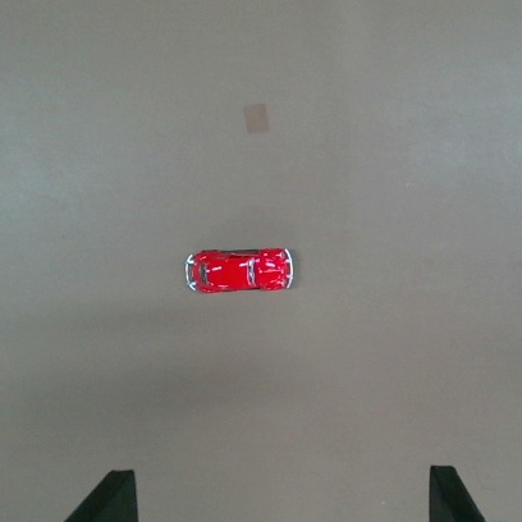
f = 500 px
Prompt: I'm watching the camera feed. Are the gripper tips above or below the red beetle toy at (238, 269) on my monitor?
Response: The gripper tips appear below the red beetle toy at (238, 269) in the photo.

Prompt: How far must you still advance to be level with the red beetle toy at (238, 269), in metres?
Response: 0.366m from the fingertips.

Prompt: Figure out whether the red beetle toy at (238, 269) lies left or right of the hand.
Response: It's left for the red beetle toy at (238, 269).

